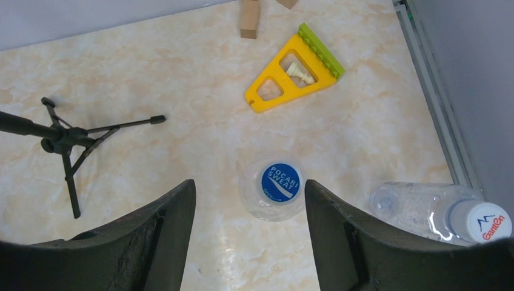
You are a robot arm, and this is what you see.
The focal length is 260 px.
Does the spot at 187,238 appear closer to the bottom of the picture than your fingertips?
Yes.
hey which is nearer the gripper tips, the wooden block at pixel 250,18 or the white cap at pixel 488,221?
The white cap is the nearer one.
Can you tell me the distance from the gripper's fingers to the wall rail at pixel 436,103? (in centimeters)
Close to 38.3 cm.
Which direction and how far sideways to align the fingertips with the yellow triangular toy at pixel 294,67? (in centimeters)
Something like 5.9 cm to the right.
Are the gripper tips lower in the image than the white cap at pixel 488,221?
No.
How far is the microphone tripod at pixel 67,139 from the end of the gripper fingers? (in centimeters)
I'd put it at 29.1 cm.
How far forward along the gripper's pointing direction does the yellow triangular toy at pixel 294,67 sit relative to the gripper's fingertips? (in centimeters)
Approx. 25.7 cm.
